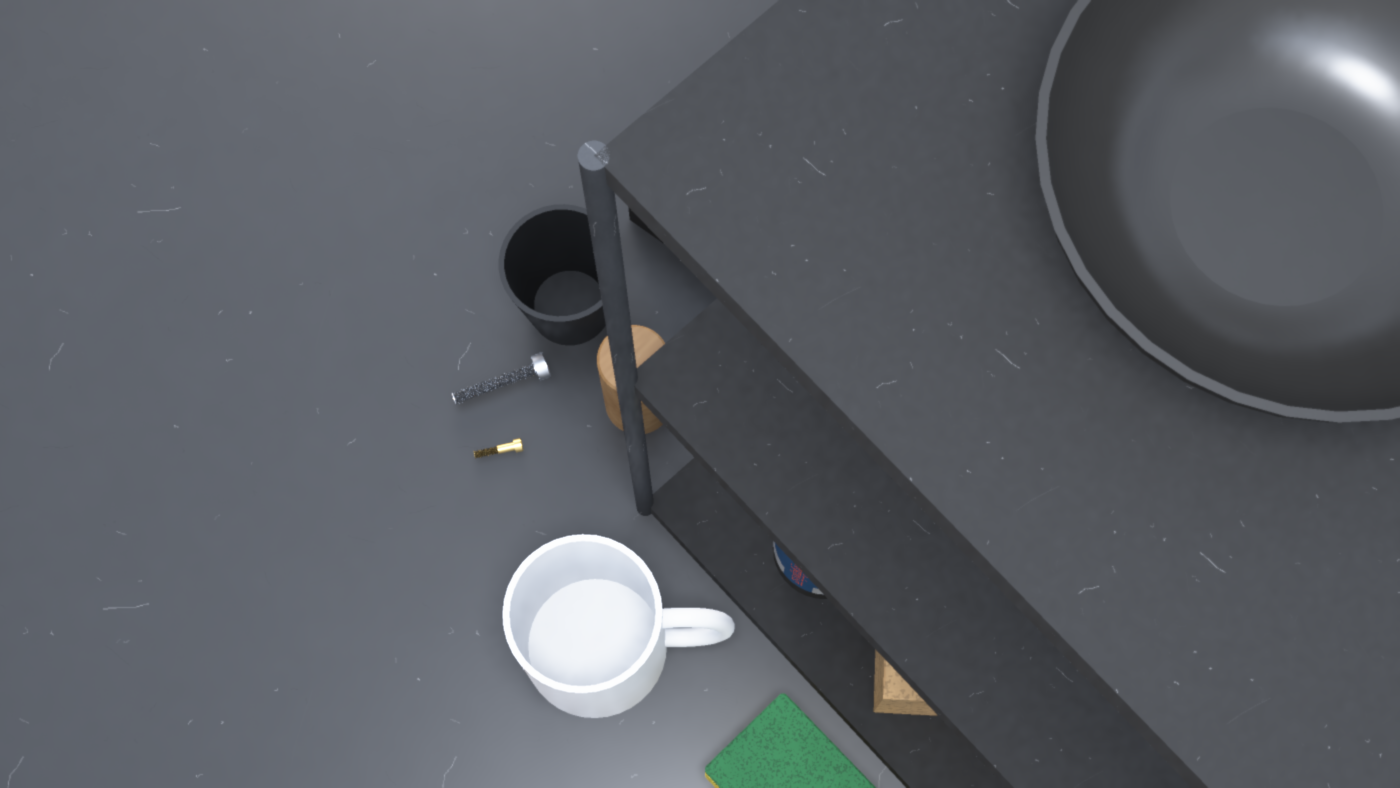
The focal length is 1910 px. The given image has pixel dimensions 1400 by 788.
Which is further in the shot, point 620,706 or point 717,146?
point 620,706

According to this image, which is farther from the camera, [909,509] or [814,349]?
[909,509]

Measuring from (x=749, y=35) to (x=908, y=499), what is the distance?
10.65 inches

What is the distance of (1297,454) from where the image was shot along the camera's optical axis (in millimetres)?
567

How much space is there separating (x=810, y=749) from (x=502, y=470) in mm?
236

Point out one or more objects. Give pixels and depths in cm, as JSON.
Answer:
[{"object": "bolt", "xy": [501, 449], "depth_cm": 107.9}, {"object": "mug", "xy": [597, 625], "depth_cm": 105.4}]

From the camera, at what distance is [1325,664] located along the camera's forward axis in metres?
0.55

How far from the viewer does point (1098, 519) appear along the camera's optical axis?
1.845ft

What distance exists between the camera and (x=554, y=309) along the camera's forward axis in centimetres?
110.4

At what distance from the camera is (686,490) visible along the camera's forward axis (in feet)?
3.49

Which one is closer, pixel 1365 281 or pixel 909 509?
pixel 1365 281

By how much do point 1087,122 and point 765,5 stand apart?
611mm

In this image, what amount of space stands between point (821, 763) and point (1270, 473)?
48.0 cm

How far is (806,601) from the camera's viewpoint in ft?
3.43

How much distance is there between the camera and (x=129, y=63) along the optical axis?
45.40 inches

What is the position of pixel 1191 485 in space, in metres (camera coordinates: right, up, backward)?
(0.145, -0.027, -0.565)

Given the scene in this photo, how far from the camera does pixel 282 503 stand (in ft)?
3.54

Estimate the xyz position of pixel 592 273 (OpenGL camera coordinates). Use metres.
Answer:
(-0.062, 0.070, -1.104)
